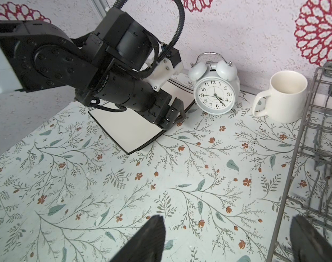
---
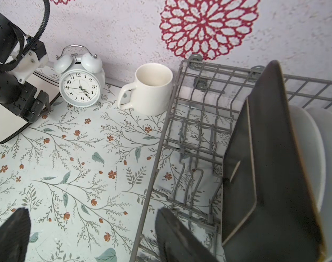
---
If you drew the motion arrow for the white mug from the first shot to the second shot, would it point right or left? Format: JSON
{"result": "left"}
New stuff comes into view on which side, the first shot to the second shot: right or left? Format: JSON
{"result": "right"}
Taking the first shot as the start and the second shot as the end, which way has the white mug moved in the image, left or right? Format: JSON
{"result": "left"}
